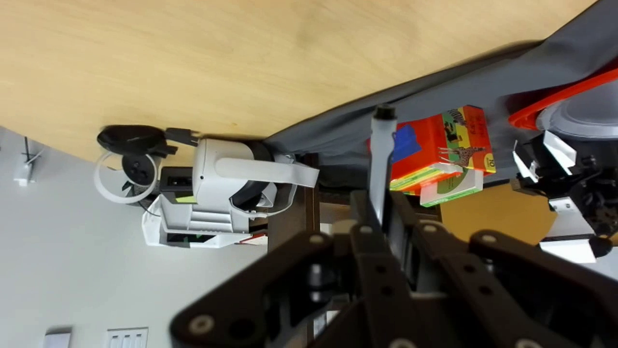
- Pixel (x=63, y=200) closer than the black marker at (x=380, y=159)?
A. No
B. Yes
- A
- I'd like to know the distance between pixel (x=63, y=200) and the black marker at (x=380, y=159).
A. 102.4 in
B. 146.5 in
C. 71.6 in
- C
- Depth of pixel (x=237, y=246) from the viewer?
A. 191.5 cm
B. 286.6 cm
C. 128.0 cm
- A
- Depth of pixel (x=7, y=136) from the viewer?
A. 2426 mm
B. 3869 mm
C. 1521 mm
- C
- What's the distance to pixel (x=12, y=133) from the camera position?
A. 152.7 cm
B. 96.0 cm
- A
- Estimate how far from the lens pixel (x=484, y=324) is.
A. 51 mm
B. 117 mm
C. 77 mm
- C
